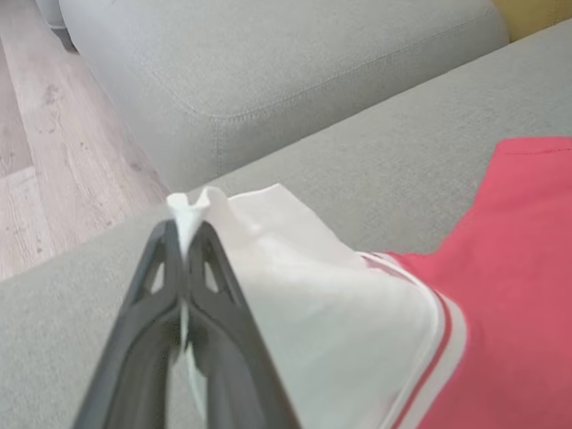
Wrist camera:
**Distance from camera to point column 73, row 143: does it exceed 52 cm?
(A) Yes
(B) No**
(A)

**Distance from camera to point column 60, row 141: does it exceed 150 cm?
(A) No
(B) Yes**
(A)

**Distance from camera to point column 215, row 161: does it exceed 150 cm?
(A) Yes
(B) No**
(B)

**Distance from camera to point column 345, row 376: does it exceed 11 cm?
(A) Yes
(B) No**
(A)

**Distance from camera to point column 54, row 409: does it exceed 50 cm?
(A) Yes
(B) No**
(B)

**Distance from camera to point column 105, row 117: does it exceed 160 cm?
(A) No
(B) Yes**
(A)

